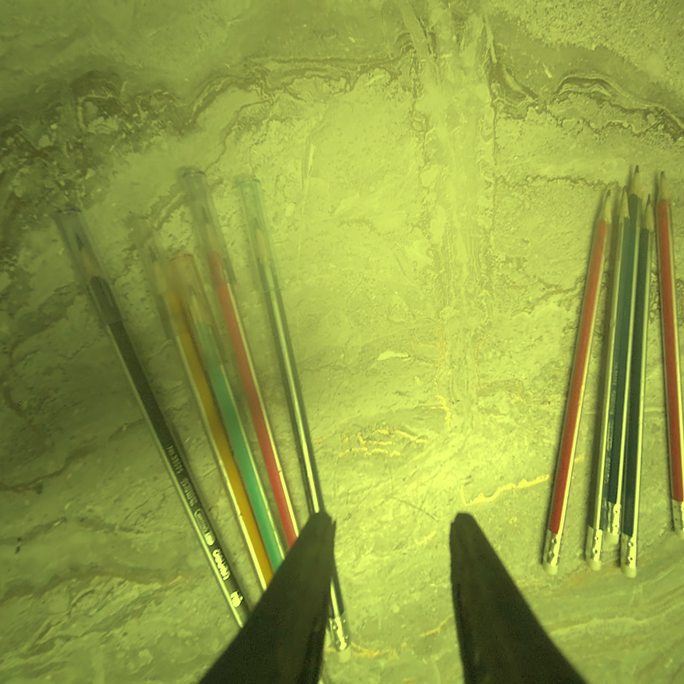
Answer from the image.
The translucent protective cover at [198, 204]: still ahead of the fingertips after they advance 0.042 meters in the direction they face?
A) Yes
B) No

A)

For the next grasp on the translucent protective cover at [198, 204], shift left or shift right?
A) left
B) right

A)

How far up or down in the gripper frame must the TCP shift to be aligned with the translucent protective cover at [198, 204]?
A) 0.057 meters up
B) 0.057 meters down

A)

